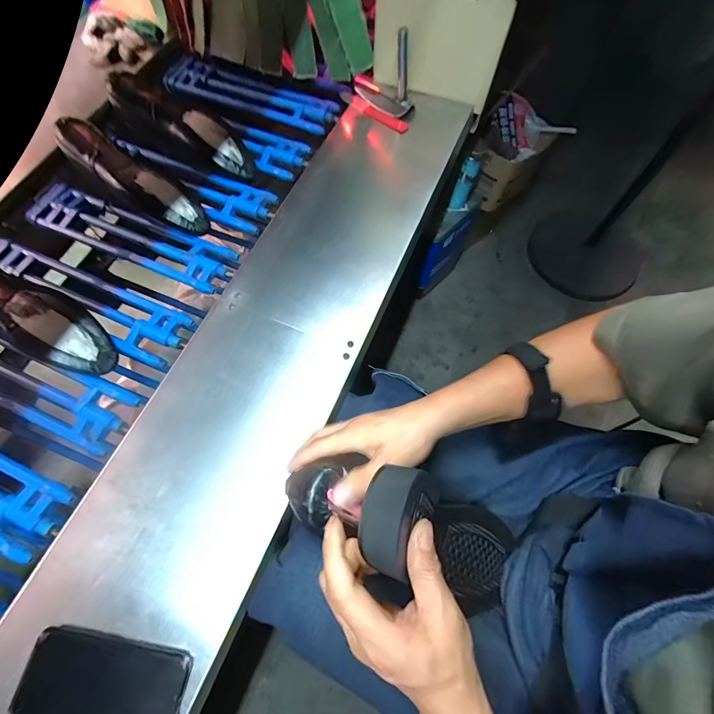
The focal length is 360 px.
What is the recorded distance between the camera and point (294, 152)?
772 millimetres

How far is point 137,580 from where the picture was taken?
1.346 ft

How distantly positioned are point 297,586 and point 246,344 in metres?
0.314

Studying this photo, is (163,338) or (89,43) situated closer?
(163,338)

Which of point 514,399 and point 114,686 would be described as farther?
point 114,686

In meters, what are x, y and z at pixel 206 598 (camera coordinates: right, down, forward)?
(-0.170, 0.273, 0.406)

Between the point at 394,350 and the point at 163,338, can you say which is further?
the point at 394,350

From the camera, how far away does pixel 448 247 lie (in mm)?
1257

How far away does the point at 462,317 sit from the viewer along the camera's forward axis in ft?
4.975

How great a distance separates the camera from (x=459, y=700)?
22.9 cm

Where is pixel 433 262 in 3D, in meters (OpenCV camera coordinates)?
(0.281, -0.350, 1.321)

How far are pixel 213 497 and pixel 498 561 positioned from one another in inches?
13.50

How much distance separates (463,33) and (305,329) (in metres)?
0.644

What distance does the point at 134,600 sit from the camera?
0.402m

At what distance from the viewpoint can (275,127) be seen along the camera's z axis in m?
0.862

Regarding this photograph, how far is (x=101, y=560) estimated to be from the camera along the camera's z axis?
0.419m

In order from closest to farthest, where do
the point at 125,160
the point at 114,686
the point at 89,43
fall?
1. the point at 114,686
2. the point at 125,160
3. the point at 89,43

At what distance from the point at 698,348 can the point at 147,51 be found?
124.5 cm

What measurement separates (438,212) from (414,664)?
114.1 cm

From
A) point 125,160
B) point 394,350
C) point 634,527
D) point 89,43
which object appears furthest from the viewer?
point 394,350

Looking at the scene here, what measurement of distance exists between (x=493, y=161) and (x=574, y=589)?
1.387 meters

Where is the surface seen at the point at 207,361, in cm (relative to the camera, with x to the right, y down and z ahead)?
(-21.5, 0.6, 51.4)

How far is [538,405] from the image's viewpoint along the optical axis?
0.344 m
